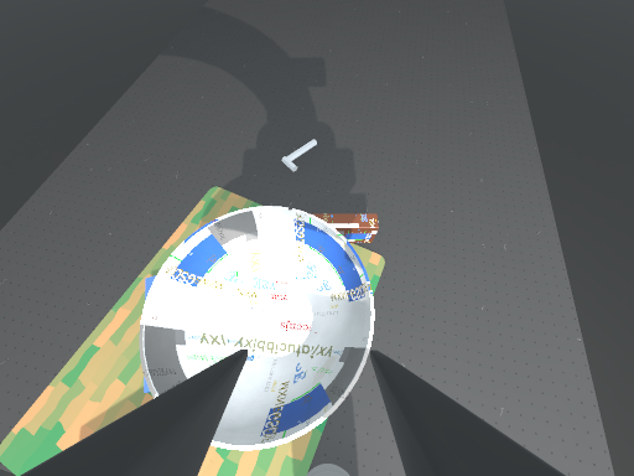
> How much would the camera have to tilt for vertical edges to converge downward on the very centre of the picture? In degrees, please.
25°.
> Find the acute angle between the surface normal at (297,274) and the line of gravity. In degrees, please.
48°.
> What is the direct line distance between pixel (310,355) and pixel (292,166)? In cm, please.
23.7cm.
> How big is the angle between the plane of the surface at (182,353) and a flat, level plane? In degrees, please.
65°.
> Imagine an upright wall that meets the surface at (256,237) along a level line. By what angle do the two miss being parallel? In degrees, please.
26°.
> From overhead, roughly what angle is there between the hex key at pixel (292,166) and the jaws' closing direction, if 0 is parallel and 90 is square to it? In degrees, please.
42°.
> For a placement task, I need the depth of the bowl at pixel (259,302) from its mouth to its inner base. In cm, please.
8.1cm.
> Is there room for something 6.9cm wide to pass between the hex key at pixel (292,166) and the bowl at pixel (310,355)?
Yes.
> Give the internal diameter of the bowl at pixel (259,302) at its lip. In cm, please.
16.5cm.
